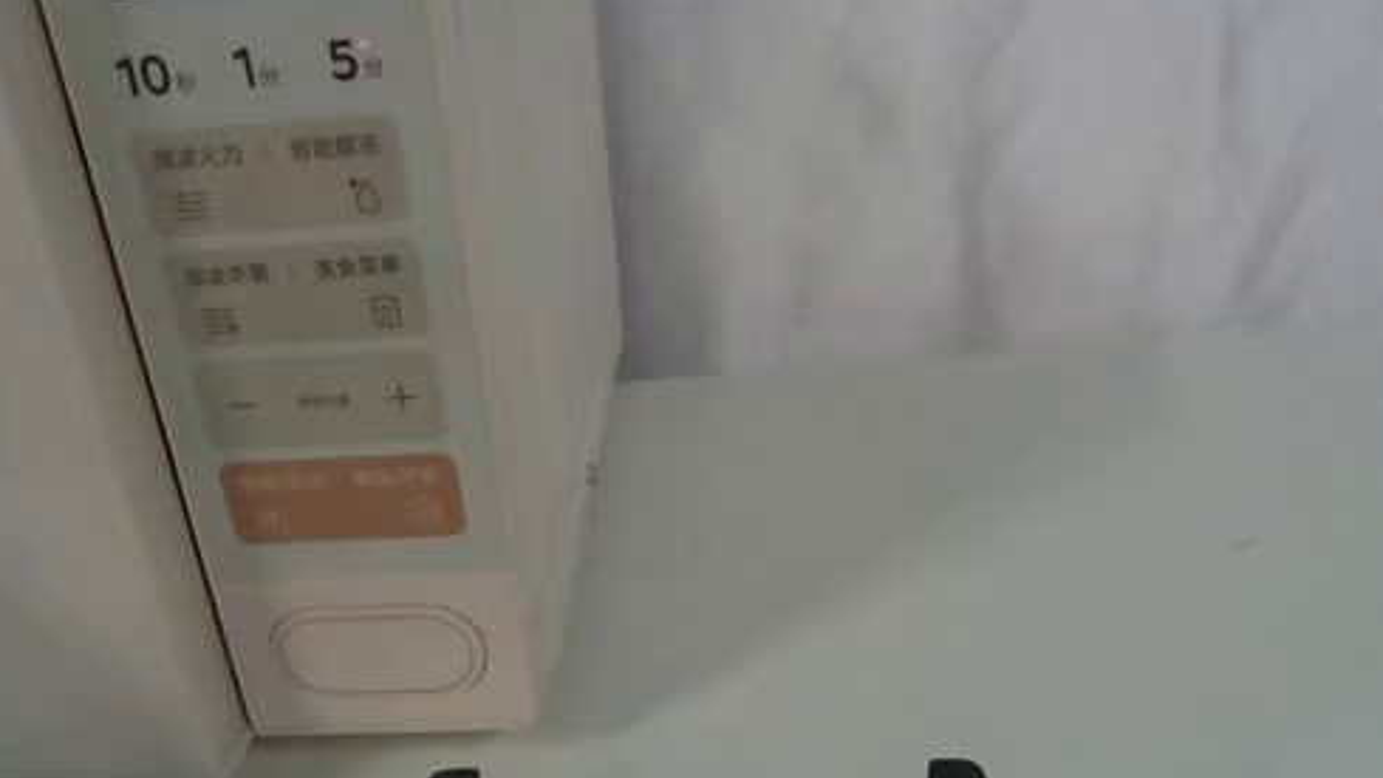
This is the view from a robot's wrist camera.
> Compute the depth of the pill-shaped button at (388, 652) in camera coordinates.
0.290 m
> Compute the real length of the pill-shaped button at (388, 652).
0.054 m
